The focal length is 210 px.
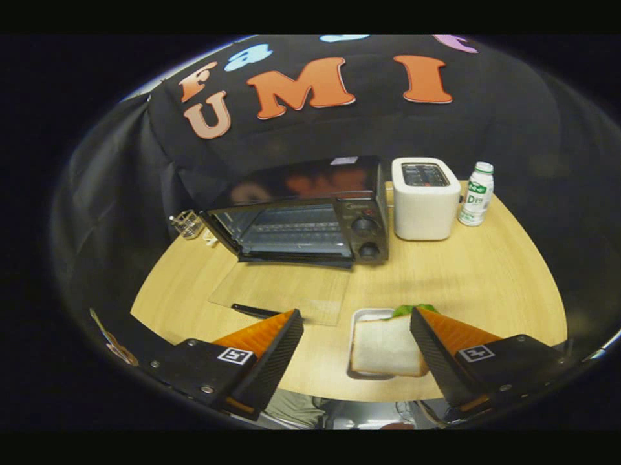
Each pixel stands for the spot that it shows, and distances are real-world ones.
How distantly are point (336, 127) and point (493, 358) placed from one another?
0.74 meters

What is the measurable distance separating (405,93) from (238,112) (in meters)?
0.60

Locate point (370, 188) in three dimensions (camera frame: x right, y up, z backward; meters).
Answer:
(0.088, 0.077, -0.300)

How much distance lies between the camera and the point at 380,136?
597 mm

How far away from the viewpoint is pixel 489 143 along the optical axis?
0.44 metres

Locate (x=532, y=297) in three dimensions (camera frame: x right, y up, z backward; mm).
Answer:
(410, -142, -211)

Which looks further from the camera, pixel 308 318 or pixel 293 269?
pixel 293 269

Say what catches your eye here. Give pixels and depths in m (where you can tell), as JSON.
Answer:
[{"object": "sandwich", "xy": [386, 347]}, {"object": "toaster oven", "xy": [305, 210]}, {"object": "wooden table", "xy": [487, 278], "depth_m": 0.295}]

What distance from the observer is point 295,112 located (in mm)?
616

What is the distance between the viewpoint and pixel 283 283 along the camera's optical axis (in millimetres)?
434

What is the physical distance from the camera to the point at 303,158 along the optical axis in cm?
75.5

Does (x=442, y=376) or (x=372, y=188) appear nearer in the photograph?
(x=442, y=376)

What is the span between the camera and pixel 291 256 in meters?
0.46

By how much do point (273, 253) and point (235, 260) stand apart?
147 mm

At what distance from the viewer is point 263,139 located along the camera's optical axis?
28.88 inches

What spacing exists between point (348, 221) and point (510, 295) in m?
0.35

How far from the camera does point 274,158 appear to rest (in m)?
0.79

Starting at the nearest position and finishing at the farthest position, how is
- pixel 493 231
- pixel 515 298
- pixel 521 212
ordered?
1. pixel 515 298
2. pixel 493 231
3. pixel 521 212
